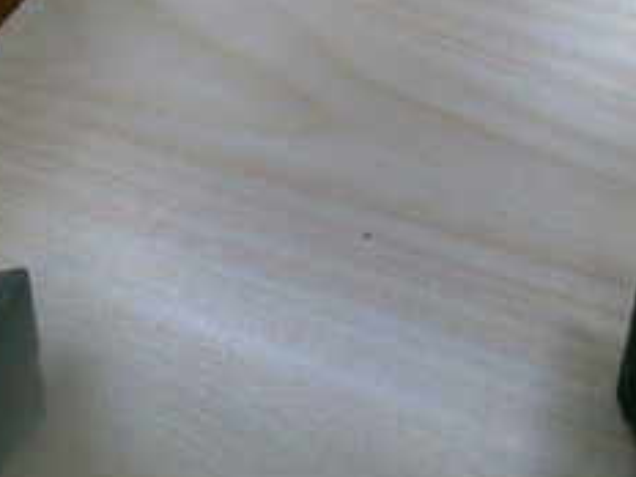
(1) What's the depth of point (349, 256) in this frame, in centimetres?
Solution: The depth is 11.0 cm.
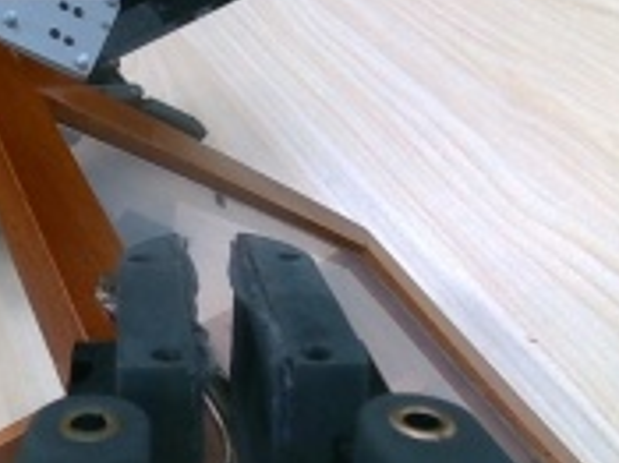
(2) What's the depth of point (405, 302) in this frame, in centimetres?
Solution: The depth is 34.0 cm.
